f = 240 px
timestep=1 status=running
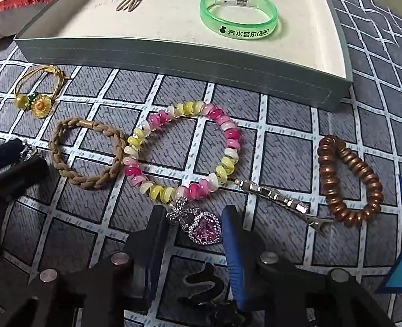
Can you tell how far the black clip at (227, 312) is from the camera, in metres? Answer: That's 0.106 m.
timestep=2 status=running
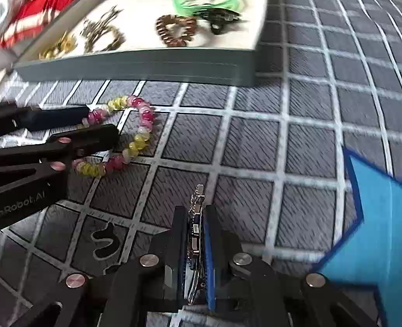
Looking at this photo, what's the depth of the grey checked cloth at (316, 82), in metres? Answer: Somewhere near 0.165 m.
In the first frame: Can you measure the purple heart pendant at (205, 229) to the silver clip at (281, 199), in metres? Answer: It's about 0.047 m.
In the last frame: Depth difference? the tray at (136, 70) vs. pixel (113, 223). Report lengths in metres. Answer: The tray at (136, 70) sits 0.044 m further back.
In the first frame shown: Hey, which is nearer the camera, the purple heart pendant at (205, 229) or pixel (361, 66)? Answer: I'd say the purple heart pendant at (205, 229).
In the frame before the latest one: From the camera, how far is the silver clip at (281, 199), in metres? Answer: Approximately 0.133 m.
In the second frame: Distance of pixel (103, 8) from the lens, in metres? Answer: Roughly 0.296 m.
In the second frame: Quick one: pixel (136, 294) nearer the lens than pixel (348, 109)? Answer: Yes.
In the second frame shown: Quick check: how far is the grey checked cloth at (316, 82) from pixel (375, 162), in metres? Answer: roughly 0.077 m
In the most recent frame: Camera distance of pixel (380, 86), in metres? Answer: Somewhere near 0.153 m.
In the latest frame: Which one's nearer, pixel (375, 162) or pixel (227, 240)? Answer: It's pixel (227, 240).
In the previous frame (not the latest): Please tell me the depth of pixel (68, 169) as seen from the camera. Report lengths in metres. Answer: Roughly 0.136 m from the viewpoint.
